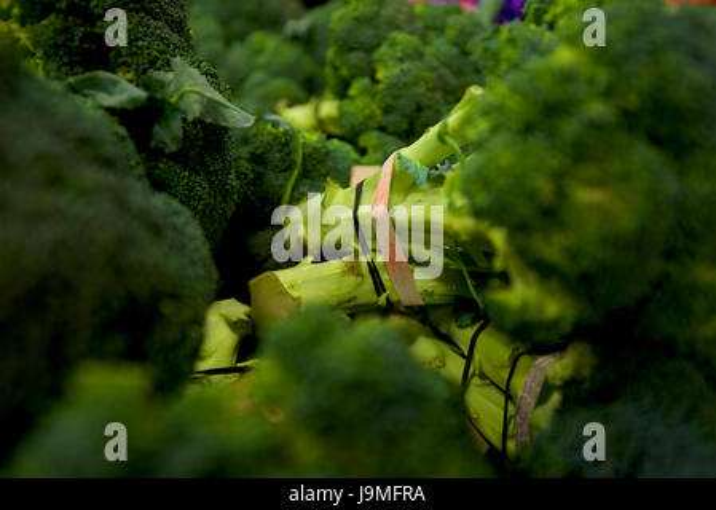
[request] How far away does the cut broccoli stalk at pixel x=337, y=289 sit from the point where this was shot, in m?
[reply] around 0.489 m
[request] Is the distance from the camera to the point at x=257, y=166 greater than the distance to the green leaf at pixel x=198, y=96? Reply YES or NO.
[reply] YES
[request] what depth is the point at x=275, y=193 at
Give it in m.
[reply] around 0.579 m
